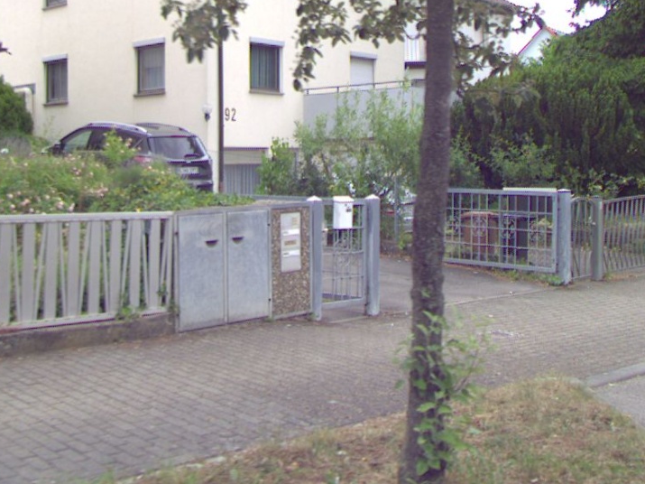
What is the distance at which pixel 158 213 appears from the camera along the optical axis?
24.9 ft

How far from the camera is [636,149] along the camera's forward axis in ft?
71.6

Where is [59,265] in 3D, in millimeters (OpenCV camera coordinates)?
(-2114, 181, 7021)

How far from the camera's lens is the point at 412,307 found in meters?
10.2

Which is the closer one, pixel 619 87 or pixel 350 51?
pixel 619 87

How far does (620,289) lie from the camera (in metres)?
12.2

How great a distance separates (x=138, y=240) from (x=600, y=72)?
16360 mm

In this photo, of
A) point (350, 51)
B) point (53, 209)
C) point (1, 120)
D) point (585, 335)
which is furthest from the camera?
point (350, 51)

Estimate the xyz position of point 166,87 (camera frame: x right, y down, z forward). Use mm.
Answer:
(-3935, -3714, 21991)

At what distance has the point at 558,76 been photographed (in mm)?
20751

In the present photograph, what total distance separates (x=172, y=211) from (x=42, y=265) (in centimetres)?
126

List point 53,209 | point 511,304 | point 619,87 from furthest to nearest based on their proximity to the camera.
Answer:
point 619,87 > point 511,304 > point 53,209

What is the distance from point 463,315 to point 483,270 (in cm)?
360

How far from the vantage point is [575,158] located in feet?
68.9

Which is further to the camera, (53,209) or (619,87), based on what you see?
(619,87)

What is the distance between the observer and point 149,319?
24.7ft

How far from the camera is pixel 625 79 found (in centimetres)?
2131

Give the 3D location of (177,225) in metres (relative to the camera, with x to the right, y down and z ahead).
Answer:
(-1.28, -0.14, 7.76)

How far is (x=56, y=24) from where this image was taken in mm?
24934

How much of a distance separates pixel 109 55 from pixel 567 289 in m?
15.4

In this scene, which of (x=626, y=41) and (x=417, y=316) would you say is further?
(x=626, y=41)

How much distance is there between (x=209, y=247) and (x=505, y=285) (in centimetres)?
529

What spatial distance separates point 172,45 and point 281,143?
23.2 ft
